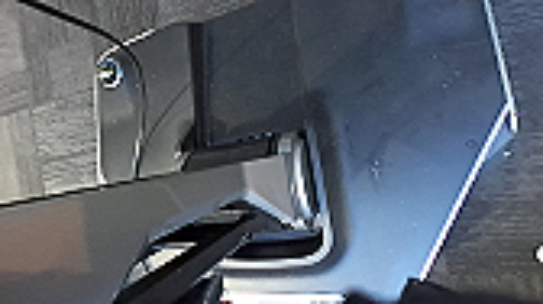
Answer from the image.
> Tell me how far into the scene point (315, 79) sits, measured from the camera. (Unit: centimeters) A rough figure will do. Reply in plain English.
The camera sees point (315, 79) at a depth of 41 cm.
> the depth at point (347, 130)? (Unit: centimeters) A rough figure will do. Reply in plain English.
The estimated depth of point (347, 130) from the camera is 38 cm.
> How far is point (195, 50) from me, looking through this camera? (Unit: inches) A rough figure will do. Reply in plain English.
Point (195, 50) is at a depth of 20 in.
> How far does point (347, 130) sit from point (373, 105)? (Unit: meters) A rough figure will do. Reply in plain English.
The Euclidean distance from point (373, 105) to point (347, 130) measures 0.05 m.
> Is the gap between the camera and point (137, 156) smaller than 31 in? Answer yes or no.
yes
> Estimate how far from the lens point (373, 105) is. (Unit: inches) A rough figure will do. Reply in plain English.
The camera is separated from point (373, 105) by 15 in.
